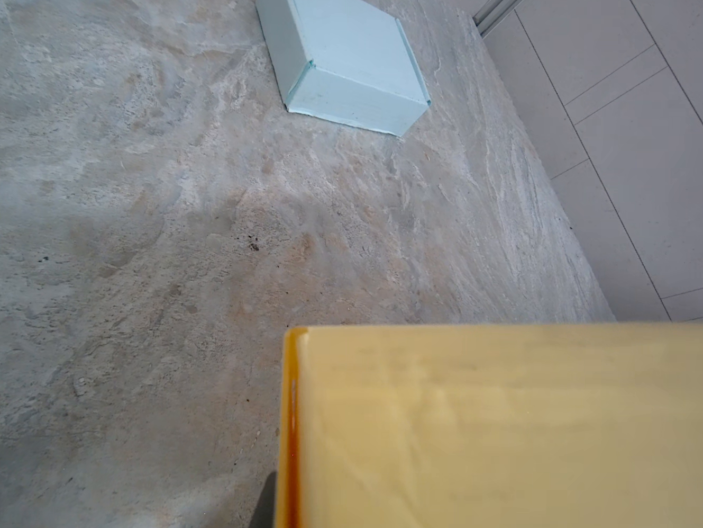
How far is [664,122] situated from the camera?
0.630m

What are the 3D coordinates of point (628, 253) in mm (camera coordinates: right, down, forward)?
(445, -13, 666)

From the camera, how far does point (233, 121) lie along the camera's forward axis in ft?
0.847

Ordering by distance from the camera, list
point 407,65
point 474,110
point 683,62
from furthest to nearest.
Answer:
point 683,62, point 474,110, point 407,65

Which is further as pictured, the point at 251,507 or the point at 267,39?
the point at 267,39

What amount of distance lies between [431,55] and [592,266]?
1.445 feet

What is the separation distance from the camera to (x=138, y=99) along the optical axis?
21.4cm

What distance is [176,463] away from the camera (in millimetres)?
156

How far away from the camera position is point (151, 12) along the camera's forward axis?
0.808 feet

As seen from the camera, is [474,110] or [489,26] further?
[489,26]

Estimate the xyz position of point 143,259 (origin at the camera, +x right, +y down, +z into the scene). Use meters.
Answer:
(-0.115, -0.002, 0.180)

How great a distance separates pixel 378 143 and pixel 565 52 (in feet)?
1.722

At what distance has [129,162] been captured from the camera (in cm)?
19.5

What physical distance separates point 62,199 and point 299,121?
194 mm

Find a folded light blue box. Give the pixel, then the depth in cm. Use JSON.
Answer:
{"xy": [346, 52], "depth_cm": 31.2}

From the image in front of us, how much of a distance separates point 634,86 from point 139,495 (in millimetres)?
812

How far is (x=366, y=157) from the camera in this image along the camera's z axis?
35.2 centimetres

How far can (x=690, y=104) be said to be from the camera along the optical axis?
613mm
